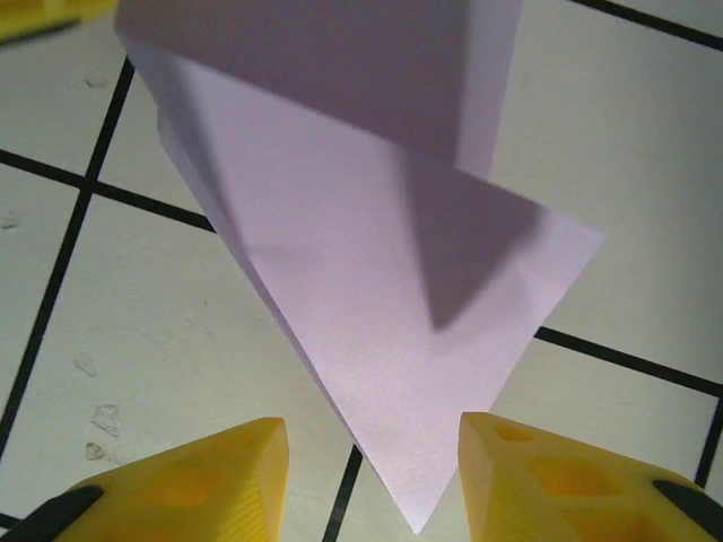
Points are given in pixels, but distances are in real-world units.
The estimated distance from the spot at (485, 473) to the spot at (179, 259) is 10.1 cm.
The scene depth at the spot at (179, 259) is 13.1 cm.
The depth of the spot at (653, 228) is 13.3 cm.
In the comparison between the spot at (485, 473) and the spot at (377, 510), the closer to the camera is the spot at (485, 473).
